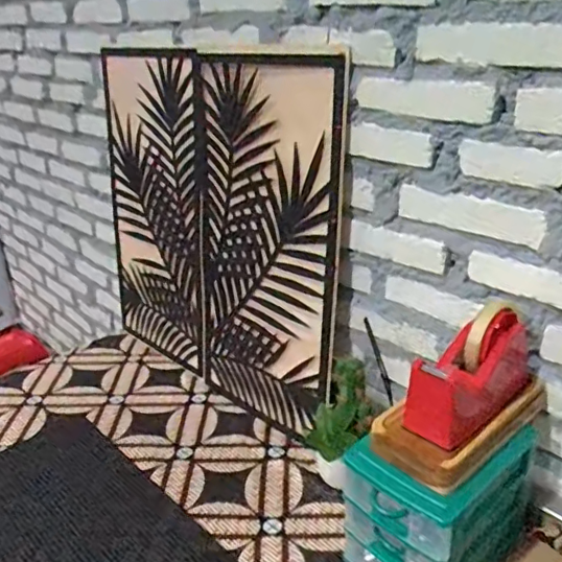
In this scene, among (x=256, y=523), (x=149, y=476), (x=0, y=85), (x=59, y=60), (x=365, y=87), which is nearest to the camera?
(x=365, y=87)

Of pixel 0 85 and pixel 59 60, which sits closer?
pixel 59 60

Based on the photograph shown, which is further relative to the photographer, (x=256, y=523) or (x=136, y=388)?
(x=136, y=388)

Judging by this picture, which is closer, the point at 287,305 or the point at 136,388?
the point at 287,305

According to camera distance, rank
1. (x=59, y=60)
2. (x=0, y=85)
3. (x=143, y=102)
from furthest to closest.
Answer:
(x=0, y=85), (x=59, y=60), (x=143, y=102)

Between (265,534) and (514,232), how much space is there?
0.498 metres

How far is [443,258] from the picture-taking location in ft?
2.356

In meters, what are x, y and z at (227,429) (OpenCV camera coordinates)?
(-0.090, 0.250, 0.980)

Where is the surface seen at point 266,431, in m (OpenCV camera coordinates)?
(-0.023, 0.249, 0.961)

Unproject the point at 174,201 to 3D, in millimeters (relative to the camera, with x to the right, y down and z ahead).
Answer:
(-187, -141, 1027)

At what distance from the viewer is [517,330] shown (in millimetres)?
627

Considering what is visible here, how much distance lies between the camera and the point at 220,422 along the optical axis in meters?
0.999

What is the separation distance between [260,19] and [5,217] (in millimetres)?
1339

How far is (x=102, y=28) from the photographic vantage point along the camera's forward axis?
3.495 ft

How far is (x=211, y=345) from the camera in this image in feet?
3.475

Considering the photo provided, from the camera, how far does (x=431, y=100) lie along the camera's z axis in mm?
658

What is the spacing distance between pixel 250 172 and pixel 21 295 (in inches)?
58.22

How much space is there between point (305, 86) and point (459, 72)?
210 mm

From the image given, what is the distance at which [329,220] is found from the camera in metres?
0.791

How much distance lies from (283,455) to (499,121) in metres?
0.580

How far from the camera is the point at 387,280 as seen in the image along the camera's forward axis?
2.607 feet

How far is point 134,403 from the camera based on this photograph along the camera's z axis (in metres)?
1.052

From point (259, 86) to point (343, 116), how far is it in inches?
5.87
